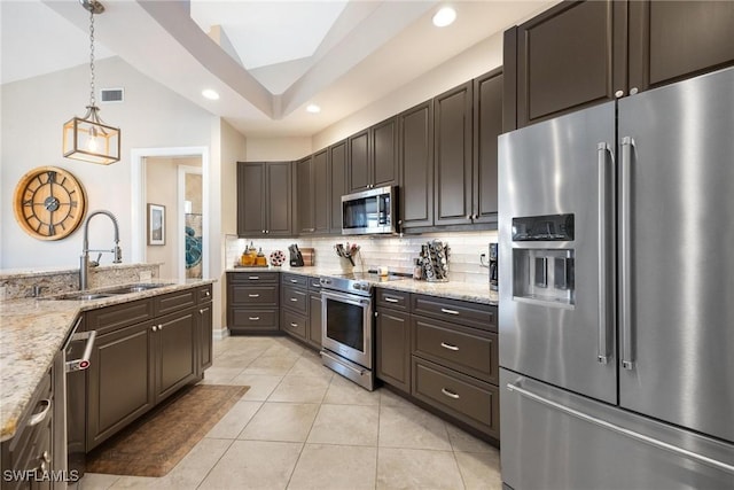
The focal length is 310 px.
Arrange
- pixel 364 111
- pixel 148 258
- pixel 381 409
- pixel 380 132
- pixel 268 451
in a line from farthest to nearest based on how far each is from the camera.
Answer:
1. pixel 148 258
2. pixel 364 111
3. pixel 380 132
4. pixel 381 409
5. pixel 268 451

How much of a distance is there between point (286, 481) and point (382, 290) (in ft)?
4.82

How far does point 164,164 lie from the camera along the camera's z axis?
5488 mm

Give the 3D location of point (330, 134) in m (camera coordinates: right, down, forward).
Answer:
(-0.52, -1.59, 4.54)

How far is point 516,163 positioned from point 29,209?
21.1 ft

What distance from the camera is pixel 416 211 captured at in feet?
9.29

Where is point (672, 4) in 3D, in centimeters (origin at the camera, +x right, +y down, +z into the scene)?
(116, -91, 119)

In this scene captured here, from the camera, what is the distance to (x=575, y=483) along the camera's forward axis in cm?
135

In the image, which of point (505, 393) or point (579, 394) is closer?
point (579, 394)

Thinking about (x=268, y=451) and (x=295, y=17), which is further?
(x=295, y=17)

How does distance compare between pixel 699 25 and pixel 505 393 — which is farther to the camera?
pixel 505 393

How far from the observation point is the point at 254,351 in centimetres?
383

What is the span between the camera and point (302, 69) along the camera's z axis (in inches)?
174

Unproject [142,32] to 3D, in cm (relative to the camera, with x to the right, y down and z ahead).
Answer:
(-183, -174, 257)

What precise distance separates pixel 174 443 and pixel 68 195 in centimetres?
441

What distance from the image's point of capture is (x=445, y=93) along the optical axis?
2.56 m

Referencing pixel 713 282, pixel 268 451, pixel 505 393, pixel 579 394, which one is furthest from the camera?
pixel 268 451

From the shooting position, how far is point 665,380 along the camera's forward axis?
1128 mm

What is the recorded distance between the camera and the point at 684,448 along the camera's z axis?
1087 millimetres

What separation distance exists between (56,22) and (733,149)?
20.5 ft

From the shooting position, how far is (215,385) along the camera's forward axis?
2.90m

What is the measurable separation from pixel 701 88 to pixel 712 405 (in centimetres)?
106

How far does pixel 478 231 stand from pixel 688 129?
1.57m
